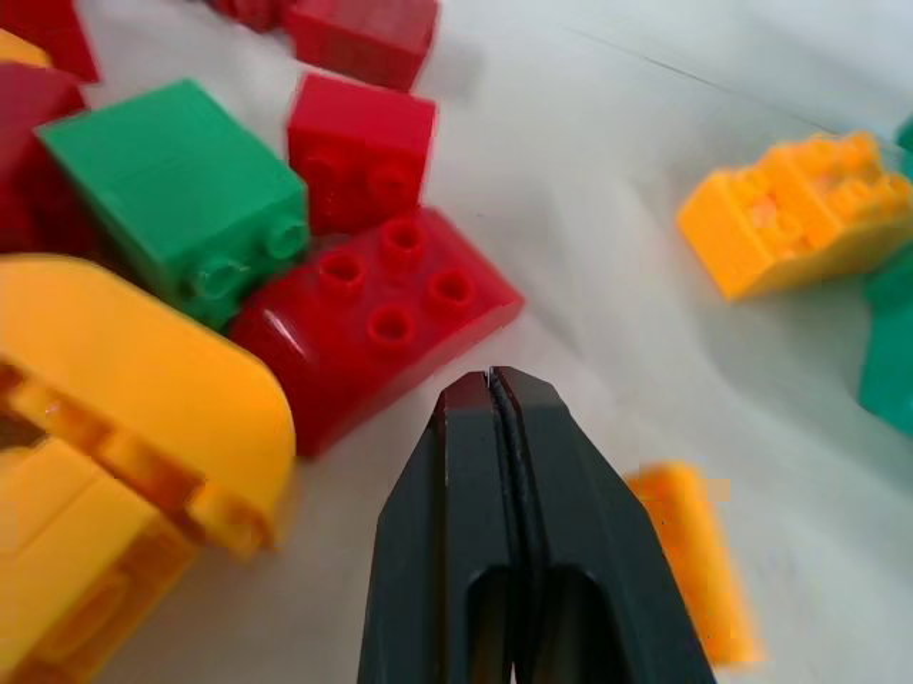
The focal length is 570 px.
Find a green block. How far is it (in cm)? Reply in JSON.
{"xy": [179, 178], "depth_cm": 10.1}
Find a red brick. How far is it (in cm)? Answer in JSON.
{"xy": [373, 321], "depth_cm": 10.7}
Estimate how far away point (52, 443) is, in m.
0.076
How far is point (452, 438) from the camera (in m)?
0.070
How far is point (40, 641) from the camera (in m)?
0.067
